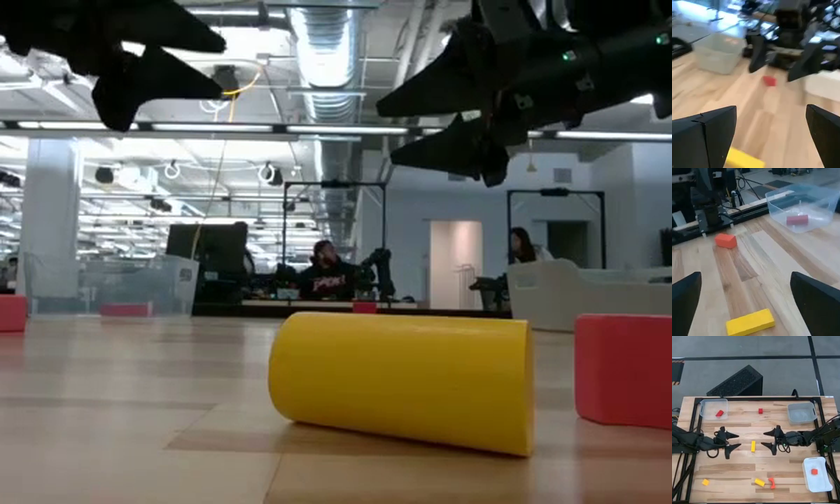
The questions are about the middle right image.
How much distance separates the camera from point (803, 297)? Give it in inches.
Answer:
Point (803, 297) sits about 3.7 in away.
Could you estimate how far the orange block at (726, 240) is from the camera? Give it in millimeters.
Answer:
Close to 431 mm.
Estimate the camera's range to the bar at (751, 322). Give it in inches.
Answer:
It's 9.4 in away.
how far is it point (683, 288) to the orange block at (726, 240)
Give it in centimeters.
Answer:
36.5 cm
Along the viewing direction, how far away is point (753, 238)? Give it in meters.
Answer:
It's about 0.467 m away.
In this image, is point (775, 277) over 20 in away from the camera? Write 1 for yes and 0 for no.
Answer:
0
